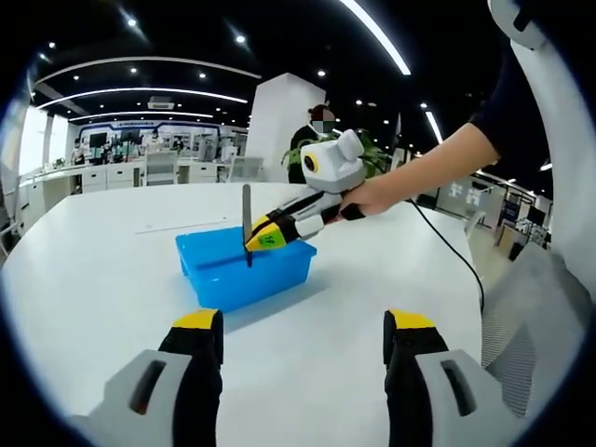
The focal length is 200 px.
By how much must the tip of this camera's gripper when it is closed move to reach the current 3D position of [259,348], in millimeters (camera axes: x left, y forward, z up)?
(44, 39, -59)

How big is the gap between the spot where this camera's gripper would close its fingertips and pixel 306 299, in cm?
13.1

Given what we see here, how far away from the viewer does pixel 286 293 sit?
246 millimetres

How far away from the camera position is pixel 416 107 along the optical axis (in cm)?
318.2

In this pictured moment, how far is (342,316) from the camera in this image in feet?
0.712

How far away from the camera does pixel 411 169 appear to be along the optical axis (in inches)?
9.42

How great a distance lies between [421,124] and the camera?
3.756 meters

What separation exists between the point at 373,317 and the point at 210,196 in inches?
27.35

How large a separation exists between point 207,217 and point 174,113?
5.681 meters

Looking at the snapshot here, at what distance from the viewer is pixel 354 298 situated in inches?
10.00

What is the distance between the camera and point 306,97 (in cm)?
312.8

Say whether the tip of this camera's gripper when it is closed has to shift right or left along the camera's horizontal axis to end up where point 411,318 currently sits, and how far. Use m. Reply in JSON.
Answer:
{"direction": "right", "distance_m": 0.059}

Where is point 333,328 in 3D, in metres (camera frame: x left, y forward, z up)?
(-0.035, 0.196, -0.117)

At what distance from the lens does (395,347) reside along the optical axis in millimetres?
73

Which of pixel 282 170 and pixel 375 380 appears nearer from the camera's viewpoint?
pixel 375 380

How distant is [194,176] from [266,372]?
2.665m

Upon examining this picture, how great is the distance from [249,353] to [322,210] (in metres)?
0.177

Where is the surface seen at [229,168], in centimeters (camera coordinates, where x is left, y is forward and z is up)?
(103.9, 260.7, 79.8)

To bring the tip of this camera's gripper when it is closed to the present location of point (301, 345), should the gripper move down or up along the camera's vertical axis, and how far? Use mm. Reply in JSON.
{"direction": "down", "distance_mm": 62}

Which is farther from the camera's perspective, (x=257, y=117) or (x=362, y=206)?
(x=257, y=117)

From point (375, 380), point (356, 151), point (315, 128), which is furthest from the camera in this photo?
point (315, 128)

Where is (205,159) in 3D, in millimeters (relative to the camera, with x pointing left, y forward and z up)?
(1635, 2914, 1083)

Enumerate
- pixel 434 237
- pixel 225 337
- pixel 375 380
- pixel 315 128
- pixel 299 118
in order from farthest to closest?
1. pixel 299 118
2. pixel 315 128
3. pixel 434 237
4. pixel 225 337
5. pixel 375 380

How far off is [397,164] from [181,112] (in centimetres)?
547.7

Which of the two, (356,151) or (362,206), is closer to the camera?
(356,151)

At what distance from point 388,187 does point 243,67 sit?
13.682 ft

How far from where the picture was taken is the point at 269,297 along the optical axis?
233 mm
